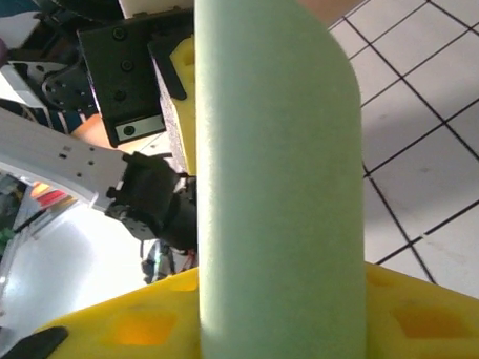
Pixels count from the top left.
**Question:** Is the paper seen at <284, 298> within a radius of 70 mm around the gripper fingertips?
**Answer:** Yes.

